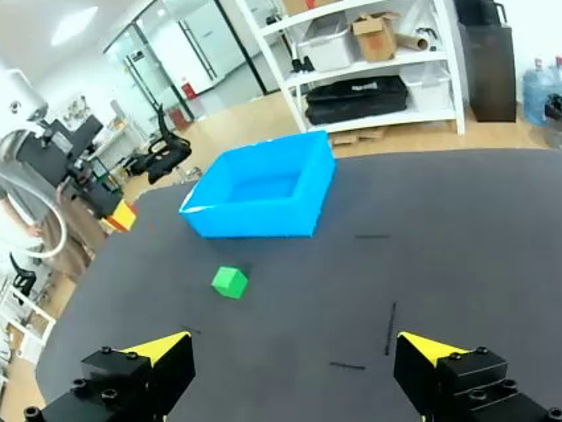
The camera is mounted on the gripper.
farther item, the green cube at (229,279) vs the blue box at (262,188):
The blue box.
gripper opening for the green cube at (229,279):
5 cm.
